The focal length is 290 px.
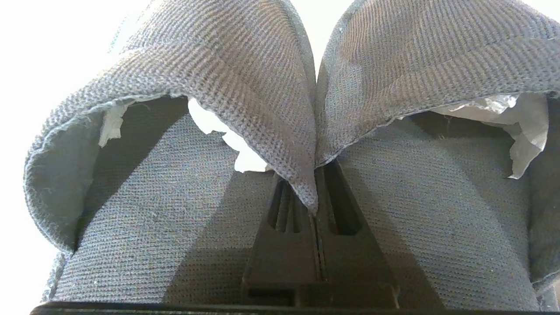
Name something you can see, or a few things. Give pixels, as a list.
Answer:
- slippers [245,87]

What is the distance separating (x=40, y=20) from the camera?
0.393m

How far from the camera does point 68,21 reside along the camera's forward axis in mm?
393

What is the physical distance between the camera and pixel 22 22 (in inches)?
15.52

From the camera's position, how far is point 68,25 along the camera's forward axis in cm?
39.6
